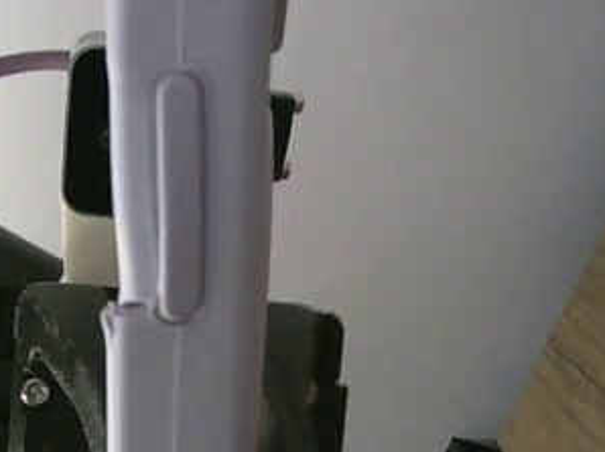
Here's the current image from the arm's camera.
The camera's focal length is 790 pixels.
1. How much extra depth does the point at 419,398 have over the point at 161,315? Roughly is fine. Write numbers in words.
Six hundred four millimetres
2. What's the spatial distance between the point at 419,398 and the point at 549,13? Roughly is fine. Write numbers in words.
Three hundred three millimetres
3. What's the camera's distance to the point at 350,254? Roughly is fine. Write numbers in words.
Six hundred thirty millimetres
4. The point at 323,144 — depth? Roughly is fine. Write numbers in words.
Six hundred six millimetres
